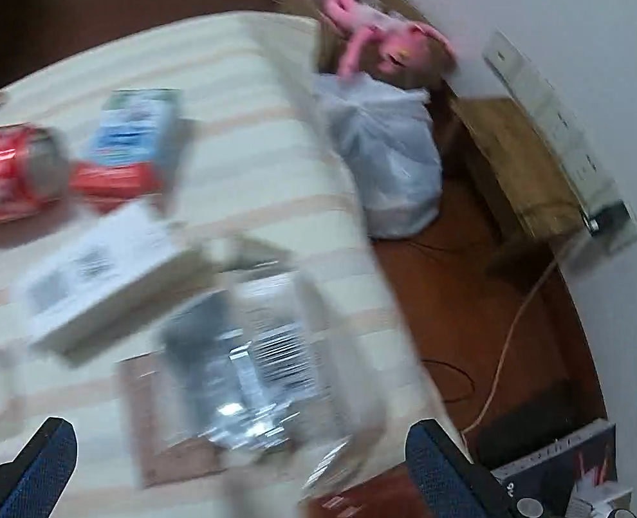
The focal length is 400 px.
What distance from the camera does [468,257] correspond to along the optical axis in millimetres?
755

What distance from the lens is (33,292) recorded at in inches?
7.02

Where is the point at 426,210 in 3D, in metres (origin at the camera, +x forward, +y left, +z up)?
(0.739, -0.207, 0.094)

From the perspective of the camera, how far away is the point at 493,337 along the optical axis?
2.286ft

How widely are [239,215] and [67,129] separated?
17.6 centimetres

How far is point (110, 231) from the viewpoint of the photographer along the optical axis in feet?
0.646

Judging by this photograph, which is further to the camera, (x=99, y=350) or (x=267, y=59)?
(x=267, y=59)

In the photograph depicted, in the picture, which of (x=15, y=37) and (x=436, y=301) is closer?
(x=436, y=301)

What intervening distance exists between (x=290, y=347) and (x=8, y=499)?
4.89 inches

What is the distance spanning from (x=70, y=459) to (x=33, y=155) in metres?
0.207

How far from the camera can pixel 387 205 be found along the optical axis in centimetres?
70.5

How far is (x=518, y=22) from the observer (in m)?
0.575

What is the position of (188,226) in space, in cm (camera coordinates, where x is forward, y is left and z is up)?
(24.0, 8.1, 2.1)

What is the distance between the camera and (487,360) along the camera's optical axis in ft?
2.224

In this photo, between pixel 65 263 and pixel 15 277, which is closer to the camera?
pixel 65 263

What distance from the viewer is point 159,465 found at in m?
0.182

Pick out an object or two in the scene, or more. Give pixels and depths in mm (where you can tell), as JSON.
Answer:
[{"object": "pink toy", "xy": [366, 26], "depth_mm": 703}, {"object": "brown card", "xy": [147, 425], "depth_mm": 190}, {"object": "white plastic bag", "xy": [385, 155], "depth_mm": 719}, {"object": "silvery clear wrapper", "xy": [250, 374]}, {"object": "wooden stand", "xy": [520, 168], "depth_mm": 599}]

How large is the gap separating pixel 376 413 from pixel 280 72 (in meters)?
0.281
